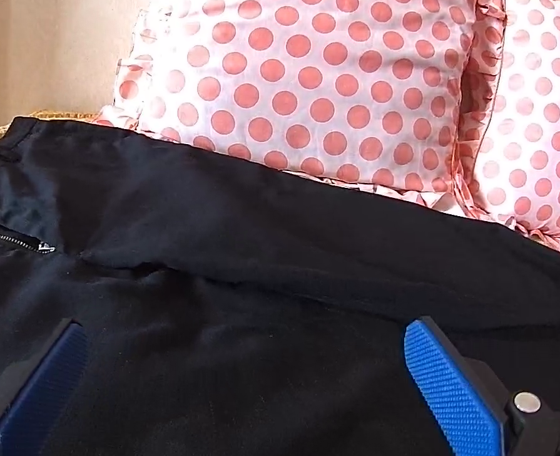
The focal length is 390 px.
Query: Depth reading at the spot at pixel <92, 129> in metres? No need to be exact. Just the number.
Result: 0.42
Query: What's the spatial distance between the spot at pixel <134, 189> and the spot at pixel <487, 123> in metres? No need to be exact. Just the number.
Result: 0.51
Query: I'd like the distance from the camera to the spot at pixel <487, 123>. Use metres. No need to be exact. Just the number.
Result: 0.52
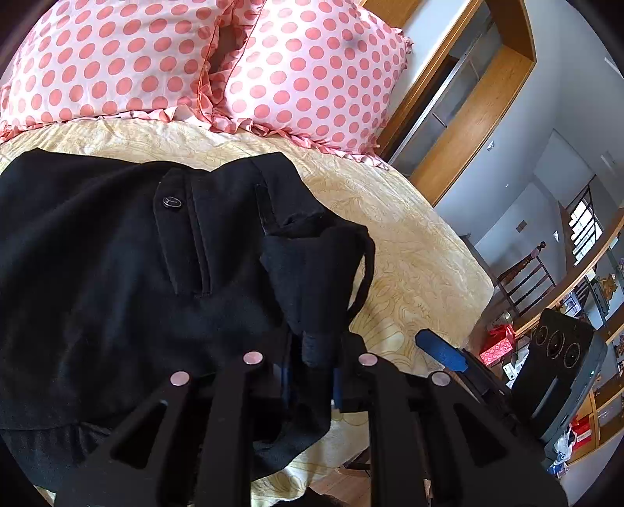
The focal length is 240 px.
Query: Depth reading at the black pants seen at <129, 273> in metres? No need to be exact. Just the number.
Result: 0.11
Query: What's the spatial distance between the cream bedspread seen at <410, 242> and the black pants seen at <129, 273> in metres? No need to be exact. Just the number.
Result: 0.37
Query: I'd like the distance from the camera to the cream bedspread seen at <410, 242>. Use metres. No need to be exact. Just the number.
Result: 0.37
